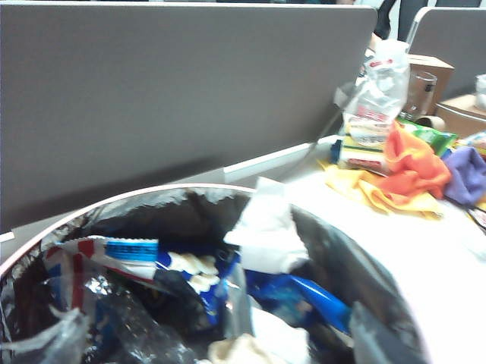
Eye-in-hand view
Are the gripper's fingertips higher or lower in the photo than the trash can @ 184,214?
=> In the photo, the gripper's fingertips appear lower than the trash can @ 184,214.
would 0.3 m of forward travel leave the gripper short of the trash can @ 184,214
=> No.
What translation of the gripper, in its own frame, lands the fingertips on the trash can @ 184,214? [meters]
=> Move the gripper 0.043 m to the left, 0.073 m down and 0.159 m forward.
